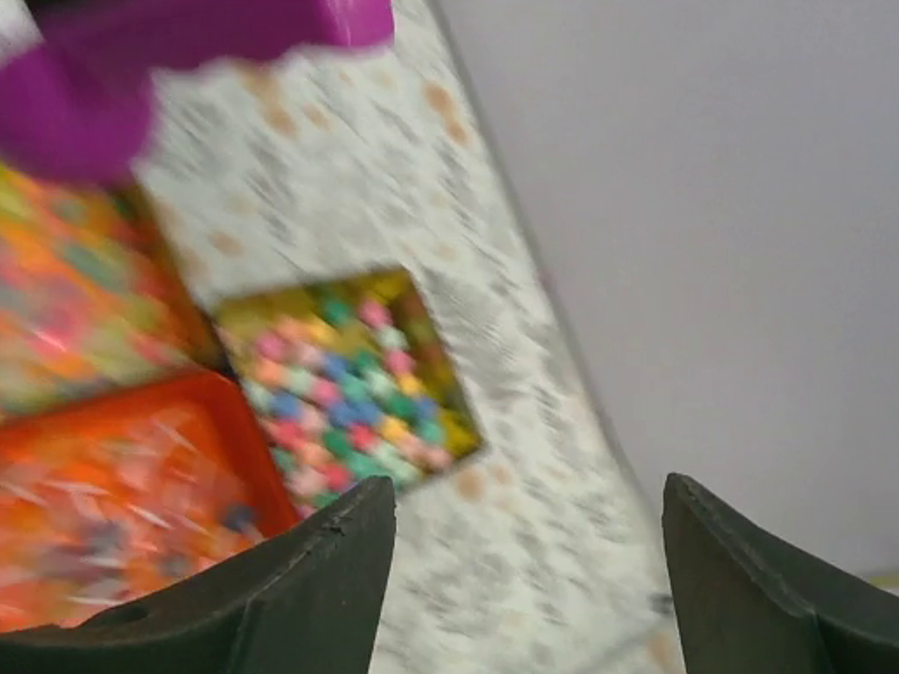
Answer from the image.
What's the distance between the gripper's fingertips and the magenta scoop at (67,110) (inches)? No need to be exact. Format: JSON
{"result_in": 7}

